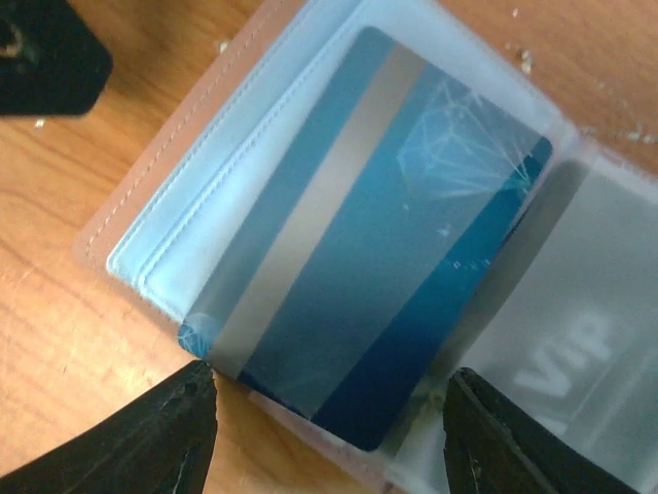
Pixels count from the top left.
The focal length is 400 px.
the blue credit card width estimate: 5 cm
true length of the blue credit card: 8 cm
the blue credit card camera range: 9 cm
